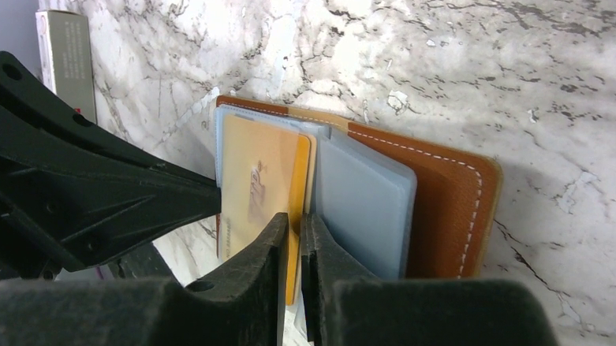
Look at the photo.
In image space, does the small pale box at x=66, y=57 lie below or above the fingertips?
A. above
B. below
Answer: A.
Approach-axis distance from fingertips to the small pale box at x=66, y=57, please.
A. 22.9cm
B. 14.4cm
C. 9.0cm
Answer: A.
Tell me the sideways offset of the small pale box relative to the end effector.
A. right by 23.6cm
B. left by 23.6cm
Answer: B.
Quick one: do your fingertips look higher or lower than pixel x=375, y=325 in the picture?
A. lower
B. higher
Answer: B.
